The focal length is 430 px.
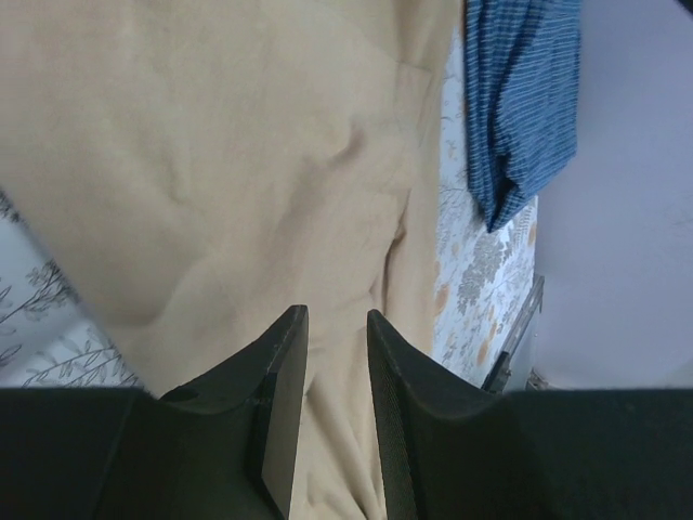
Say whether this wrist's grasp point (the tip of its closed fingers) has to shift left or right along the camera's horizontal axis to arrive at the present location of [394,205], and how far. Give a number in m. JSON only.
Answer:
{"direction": "right", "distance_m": 0.040}

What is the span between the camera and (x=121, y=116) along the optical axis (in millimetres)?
143

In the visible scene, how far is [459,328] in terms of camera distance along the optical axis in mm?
472

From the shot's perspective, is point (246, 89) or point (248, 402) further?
point (246, 89)

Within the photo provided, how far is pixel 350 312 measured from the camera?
0.917 ft

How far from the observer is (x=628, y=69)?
20.56 inches

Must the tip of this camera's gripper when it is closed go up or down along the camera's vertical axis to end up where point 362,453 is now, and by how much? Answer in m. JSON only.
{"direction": "down", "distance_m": 0.127}

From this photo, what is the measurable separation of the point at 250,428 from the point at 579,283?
79.3 centimetres

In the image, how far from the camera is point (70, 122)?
132 millimetres

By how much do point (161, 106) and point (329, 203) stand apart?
10.6cm

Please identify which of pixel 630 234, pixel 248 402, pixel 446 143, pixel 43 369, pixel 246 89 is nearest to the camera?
pixel 248 402

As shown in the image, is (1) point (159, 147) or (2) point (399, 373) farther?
(1) point (159, 147)

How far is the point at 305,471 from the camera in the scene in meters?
0.279

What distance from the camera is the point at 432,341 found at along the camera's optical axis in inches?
15.99

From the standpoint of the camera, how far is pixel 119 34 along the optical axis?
0.137 m

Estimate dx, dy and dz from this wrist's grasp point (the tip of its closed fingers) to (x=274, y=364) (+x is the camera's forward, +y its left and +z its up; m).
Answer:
(-0.058, 0.012, -0.004)

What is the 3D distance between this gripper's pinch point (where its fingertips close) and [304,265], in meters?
0.087

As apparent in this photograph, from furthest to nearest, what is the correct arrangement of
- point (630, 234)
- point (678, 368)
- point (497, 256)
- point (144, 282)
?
point (678, 368) > point (630, 234) > point (497, 256) > point (144, 282)

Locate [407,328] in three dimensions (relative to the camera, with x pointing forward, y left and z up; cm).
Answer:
(34.1, -5.6, -5.2)

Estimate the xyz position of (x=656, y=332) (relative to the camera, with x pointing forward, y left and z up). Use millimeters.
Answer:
(691, -525, -112)

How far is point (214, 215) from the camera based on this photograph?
18.1 cm

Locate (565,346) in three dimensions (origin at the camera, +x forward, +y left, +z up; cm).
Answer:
(82.1, -44.4, -16.0)

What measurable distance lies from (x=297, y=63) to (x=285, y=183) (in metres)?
0.057

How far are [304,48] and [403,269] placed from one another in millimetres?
168

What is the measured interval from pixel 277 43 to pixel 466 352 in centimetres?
42.4

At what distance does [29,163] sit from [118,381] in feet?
0.278

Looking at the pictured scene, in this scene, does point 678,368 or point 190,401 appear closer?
point 190,401
